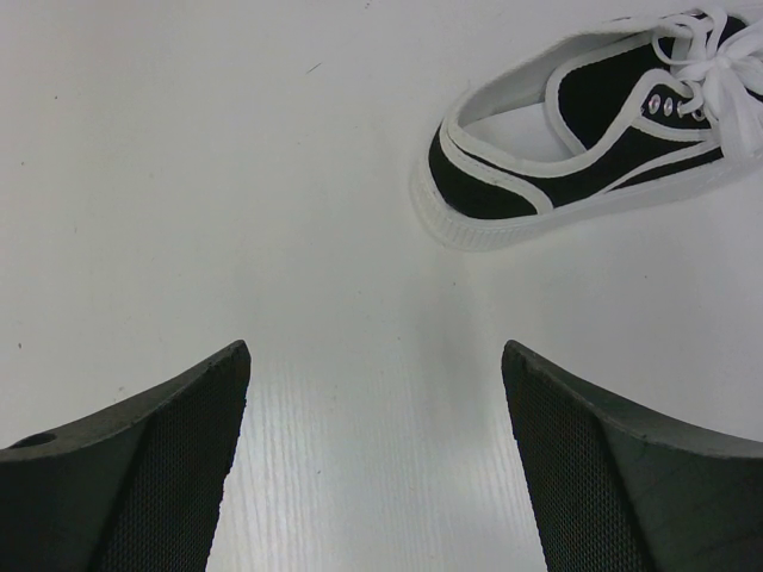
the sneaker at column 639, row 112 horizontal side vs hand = right
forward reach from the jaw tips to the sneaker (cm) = 12.0
